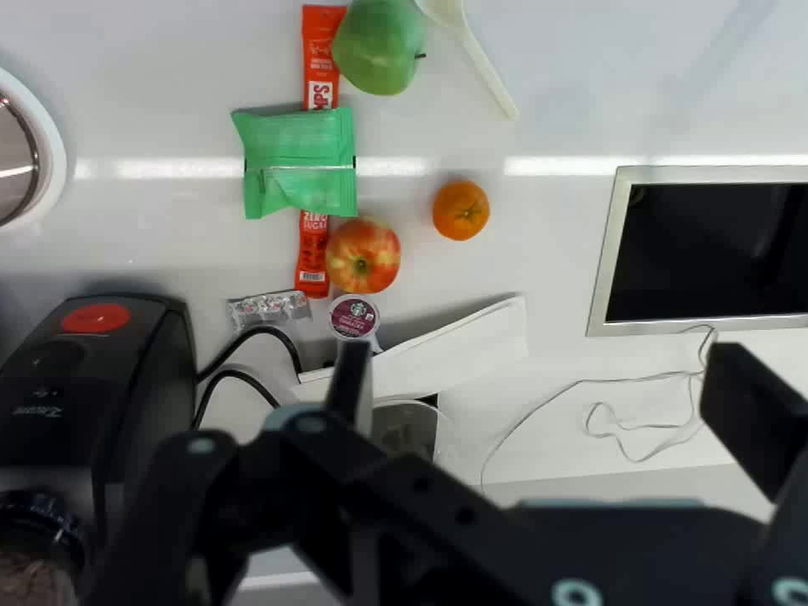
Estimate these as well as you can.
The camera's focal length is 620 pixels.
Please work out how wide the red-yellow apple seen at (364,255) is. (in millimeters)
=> 63
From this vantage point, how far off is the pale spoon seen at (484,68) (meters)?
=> 0.517
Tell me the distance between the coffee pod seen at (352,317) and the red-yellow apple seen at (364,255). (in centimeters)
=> 6.5
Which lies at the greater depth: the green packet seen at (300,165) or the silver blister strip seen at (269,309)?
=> silver blister strip
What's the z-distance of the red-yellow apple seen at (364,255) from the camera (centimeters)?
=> 52.9
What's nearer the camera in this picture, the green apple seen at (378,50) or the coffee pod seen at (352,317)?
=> green apple
